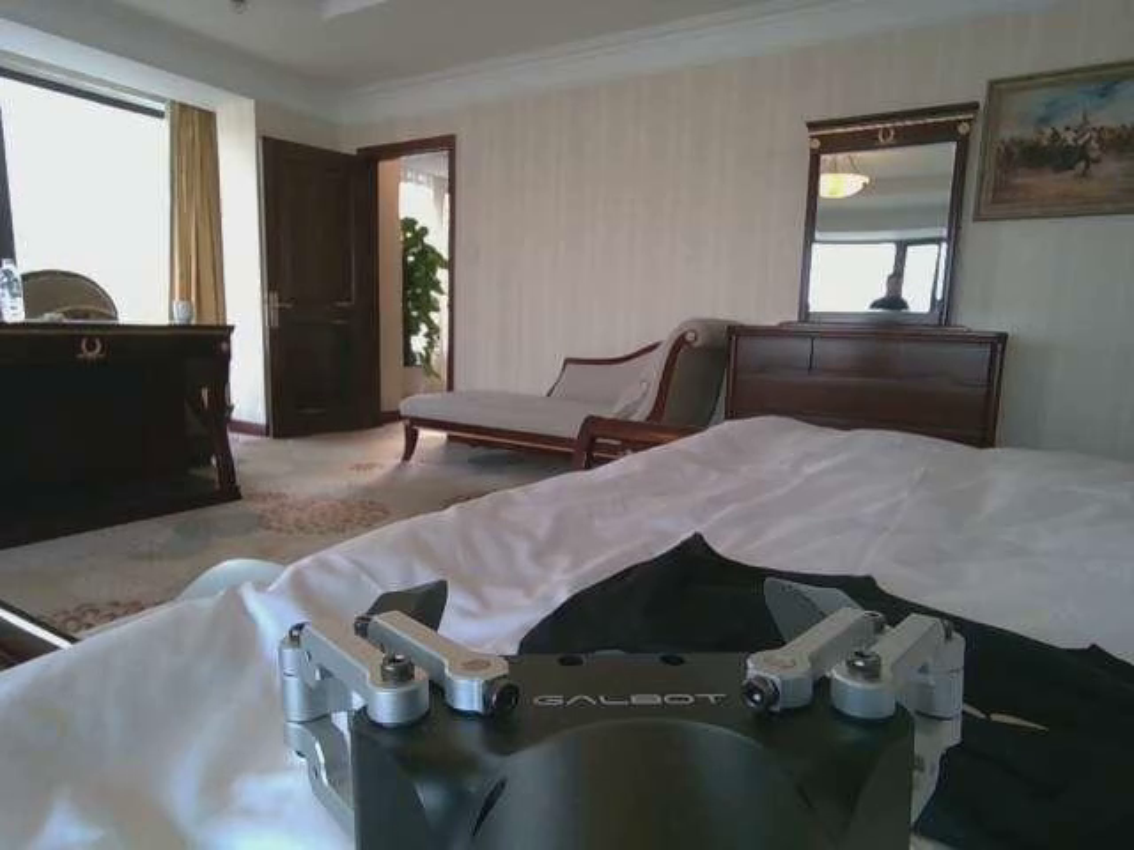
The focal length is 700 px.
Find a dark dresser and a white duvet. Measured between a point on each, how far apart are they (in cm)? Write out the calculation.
Dark dresser: pixel (112, 408), depth ≈ 281.7 cm
White duvet: pixel (144, 734), depth ≈ 39.9 cm
Gap across the image ≈ 162.6 cm
Depth gap = 281.7 - 39.9 = 241.8 cm
Distance = √(gap across the image² + depth gap²) = √(162.6² + 241.8²) = 291.4 cm
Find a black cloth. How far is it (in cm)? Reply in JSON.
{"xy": [1017, 787], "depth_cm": 35.6}
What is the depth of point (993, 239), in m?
3.03
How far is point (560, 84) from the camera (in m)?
3.99
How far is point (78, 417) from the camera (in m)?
2.69
